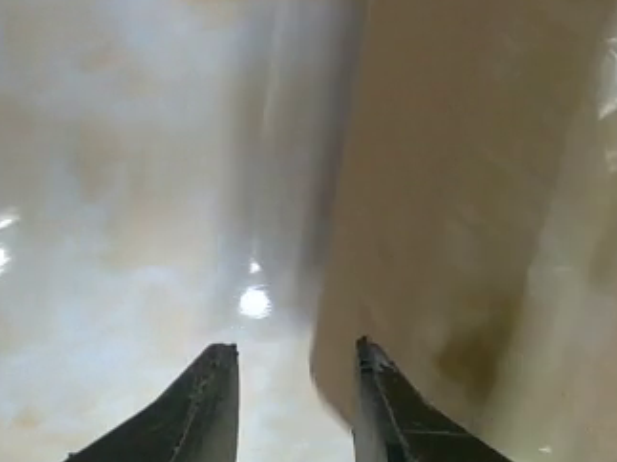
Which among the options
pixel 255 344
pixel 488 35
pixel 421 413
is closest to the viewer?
pixel 421 413

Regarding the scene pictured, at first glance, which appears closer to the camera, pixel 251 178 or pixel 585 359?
pixel 585 359

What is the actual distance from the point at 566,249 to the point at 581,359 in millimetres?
28

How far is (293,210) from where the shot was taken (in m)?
0.20

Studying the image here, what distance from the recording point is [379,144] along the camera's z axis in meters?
0.16

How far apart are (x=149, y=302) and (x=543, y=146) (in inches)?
4.23

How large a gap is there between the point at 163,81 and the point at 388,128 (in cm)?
5.2

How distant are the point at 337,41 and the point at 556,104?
0.07 metres

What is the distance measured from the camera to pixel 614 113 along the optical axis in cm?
12.9

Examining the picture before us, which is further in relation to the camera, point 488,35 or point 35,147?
point 35,147

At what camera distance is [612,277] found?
0.483 ft

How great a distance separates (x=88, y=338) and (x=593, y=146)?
0.13 metres

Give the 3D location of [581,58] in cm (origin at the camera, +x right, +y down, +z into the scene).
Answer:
(4.5, -2.9, 12.6)

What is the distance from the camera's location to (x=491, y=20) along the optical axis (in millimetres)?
137

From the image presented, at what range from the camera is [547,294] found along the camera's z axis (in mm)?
143

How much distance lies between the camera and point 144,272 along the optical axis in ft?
0.62

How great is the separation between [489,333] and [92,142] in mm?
97

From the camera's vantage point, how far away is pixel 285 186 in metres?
0.19

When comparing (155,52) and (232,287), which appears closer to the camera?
(155,52)

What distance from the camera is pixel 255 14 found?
0.560 feet

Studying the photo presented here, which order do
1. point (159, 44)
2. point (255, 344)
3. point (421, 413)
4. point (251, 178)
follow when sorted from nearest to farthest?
point (421, 413)
point (159, 44)
point (251, 178)
point (255, 344)

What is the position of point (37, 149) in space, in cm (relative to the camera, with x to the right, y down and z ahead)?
(-6.1, -1.8, 16.7)

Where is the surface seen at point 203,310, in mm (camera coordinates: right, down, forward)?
(-28, 21, 199)
